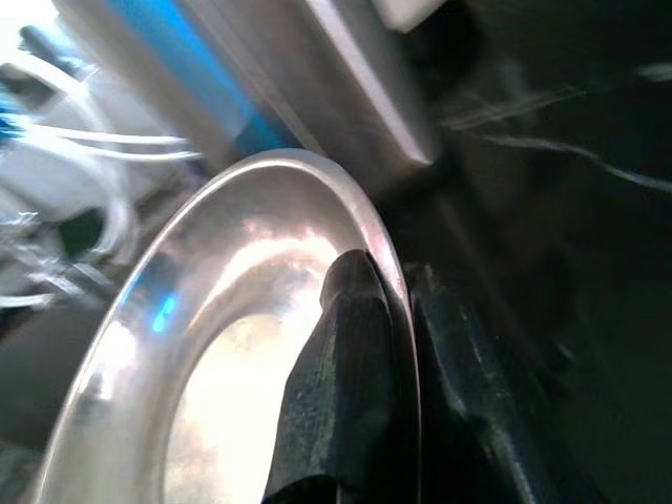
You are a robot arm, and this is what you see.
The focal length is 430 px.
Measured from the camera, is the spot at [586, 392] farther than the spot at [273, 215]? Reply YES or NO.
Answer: NO
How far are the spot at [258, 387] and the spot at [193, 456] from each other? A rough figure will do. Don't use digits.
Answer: forty-eight millimetres
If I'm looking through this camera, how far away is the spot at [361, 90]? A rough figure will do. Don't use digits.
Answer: one hundred eighty-six millimetres
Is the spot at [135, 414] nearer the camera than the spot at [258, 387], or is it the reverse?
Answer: the spot at [258, 387]
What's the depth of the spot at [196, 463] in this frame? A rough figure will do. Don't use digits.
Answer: one hundred seventy-two millimetres
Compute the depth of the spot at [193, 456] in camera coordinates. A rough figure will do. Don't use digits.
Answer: one hundred seventy-five millimetres
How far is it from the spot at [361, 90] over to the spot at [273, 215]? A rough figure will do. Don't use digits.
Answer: sixty-nine millimetres
